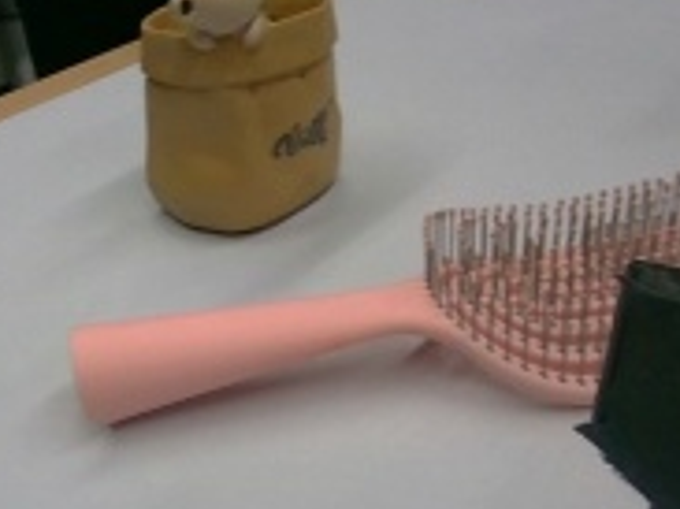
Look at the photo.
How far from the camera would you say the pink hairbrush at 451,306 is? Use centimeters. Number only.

24.0

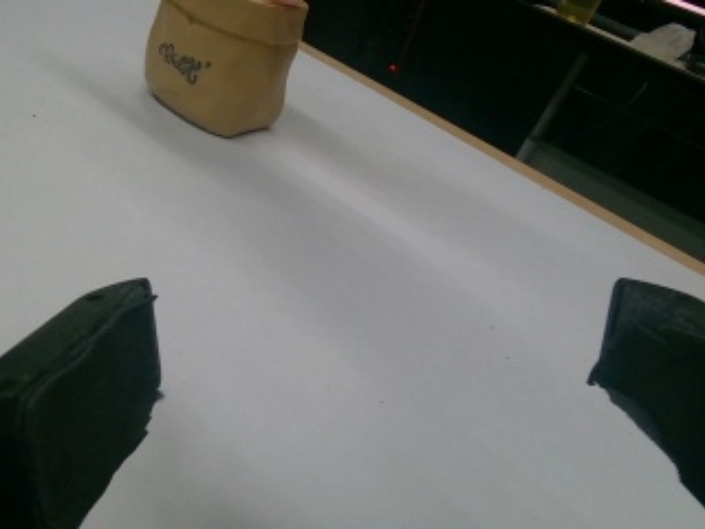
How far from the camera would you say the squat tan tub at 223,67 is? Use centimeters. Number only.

25.3

